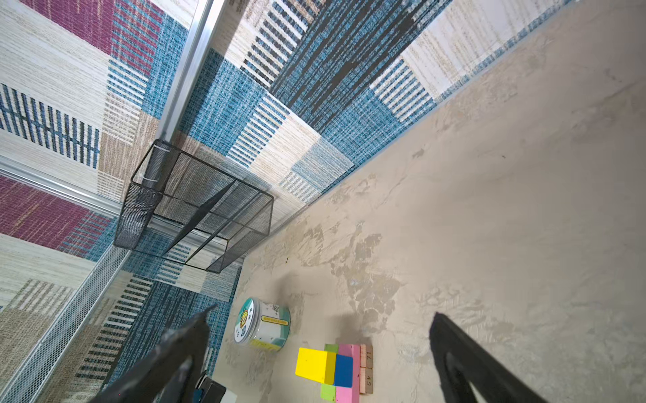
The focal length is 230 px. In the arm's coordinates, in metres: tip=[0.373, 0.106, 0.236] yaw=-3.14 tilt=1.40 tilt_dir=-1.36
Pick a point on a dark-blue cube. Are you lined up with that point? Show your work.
Dark-blue cube: at (344, 361)
Spot straight below the gripper: (519, 394)
Error right in the picture: about -0.156 m
Error up in the picture: about 0.045 m
Picture right, in the arm's axes = (cos(yaw), sin(yaw)) = (cos(-3.14), sin(-3.14)) = (-1.000, -0.002)
Picture up, in the arm's axes = (-sin(yaw), cos(yaw)) = (0.002, -1.000)
Move = error right * picture right + error up * picture up = -0.156 * (-1.000, -0.002) + 0.045 * (0.002, -1.000) = (0.156, -0.045) m
Target = tip + move = (0.373, 0.106) + (0.156, -0.045) = (0.529, 0.061) m
Distance to move = sqrt(0.156^2 + (-0.045)^2) = 0.162 m
Lined up (within 0.02 m)? 0.162 >= 0.02, so no
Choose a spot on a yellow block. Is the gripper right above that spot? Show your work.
Yellow block: at (315, 363)
Spot straight below the gripper: (519, 394)
Error right in the picture: about -0.178 m
Error up in the picture: about 0.043 m
Picture right, in the arm's axes = (cos(yaw), sin(yaw)) = (cos(-3.14), sin(-3.14)) = (-1.000, -0.002)
Picture up, in the arm's axes = (-sin(yaw), cos(yaw)) = (0.002, -1.000)
Move = error right * picture right + error up * picture up = -0.178 * (-1.000, -0.002) + 0.043 * (0.002, -1.000) = (0.178, -0.043) m
Target = tip + move = (0.373, 0.106) + (0.178, -0.043) = (0.551, 0.063) m
Distance to move = sqrt(0.178^2 + (-0.043)^2) = 0.183 m
Lined up (within 0.02 m)? 0.183 >= 0.02, so no
